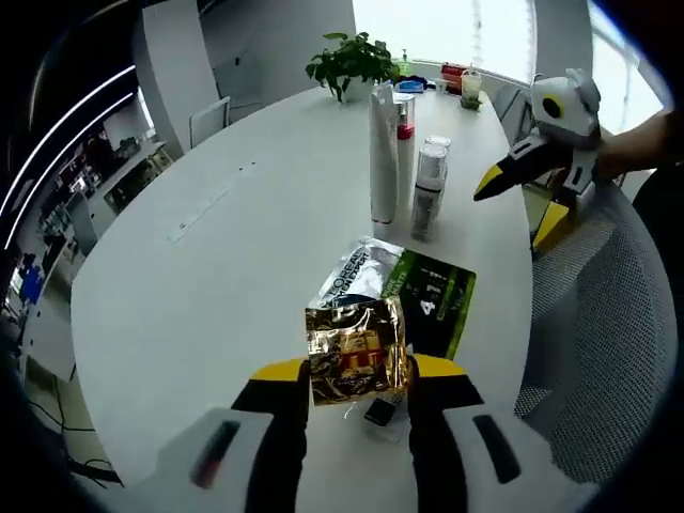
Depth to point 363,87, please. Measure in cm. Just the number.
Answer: 73.7
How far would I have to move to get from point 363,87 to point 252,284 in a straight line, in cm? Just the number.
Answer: 88.6
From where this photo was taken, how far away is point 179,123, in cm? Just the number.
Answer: 166.2
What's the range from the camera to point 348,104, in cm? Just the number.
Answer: 77.4
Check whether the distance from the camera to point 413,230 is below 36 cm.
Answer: Yes
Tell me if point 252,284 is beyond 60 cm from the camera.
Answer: No
